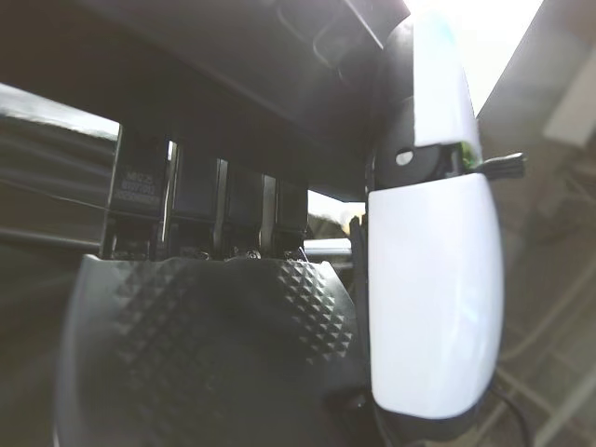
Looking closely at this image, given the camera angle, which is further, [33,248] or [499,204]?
[499,204]

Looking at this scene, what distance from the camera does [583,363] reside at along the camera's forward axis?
1.75 meters

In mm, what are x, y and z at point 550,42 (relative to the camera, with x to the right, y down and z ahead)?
(1345, -1125, 1646)

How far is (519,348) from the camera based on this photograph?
192.4 centimetres

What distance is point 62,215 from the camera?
0.52 meters

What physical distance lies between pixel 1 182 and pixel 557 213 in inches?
91.01

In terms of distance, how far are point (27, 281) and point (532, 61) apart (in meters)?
2.36

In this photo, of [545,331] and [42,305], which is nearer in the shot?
[42,305]

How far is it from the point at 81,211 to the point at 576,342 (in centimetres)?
242.0

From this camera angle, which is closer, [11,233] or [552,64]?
[11,233]

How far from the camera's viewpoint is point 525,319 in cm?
189.9

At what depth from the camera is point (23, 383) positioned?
0.39 m

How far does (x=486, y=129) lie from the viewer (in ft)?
6.11

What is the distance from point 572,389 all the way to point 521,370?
0.871ft

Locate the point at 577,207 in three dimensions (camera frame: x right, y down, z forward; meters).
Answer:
(1.522, -0.217, 1.699)

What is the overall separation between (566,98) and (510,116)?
0.905ft

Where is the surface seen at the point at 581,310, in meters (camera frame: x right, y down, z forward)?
(1.595, 0.378, 1.752)

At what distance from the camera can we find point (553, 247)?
5.852 feet

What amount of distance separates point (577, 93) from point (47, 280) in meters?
2.37

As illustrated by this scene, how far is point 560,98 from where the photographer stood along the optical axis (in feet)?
5.44

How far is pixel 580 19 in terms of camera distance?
1.59m
